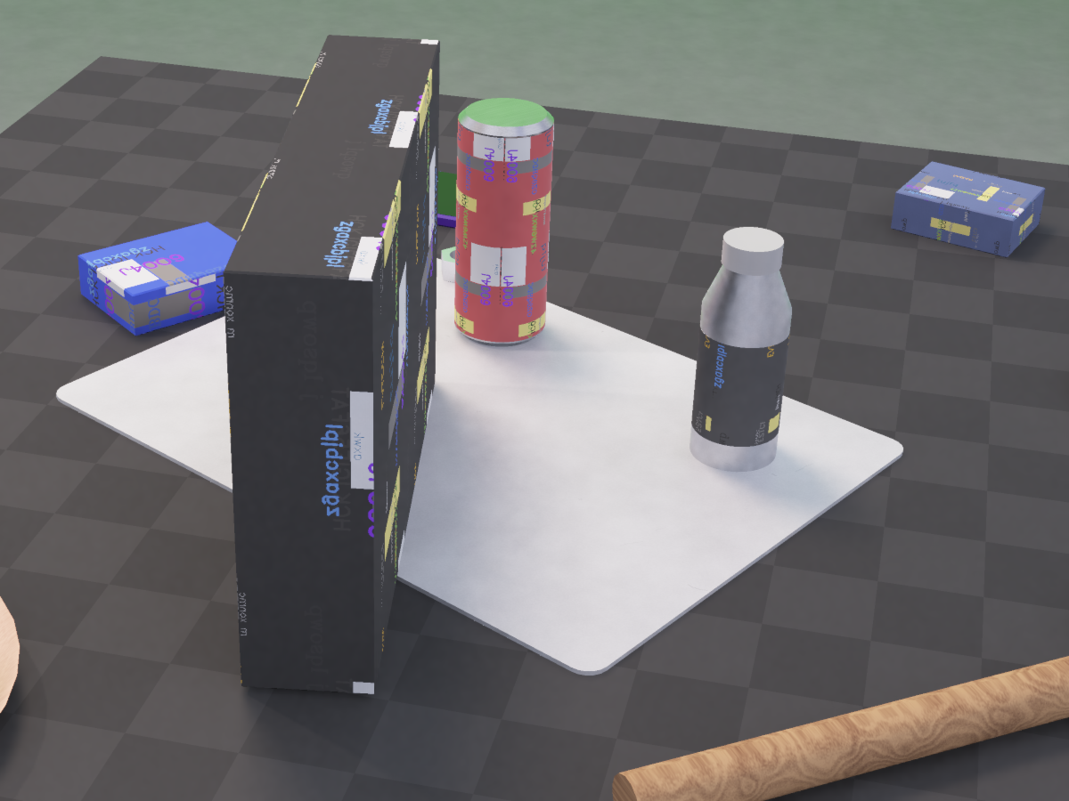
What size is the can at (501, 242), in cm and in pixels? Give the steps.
Physical span ≈ 14.0 cm
Edges: (498, 346), (506, 98)
Span in pixels = √((506 - 498)² + (346 - 98)²) = 248 px
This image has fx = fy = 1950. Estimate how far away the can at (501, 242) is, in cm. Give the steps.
Distance = focal length × physical span / span in pixels = 1950 × 14.0 / 248 = 110.1 cm
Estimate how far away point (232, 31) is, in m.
3.733
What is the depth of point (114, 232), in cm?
124.5
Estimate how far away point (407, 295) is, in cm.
88.6
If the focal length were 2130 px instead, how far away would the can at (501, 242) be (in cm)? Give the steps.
Distance = focal length × physical span / span in pixels = 2130 × 14.0 / 248 = 120.2 cm
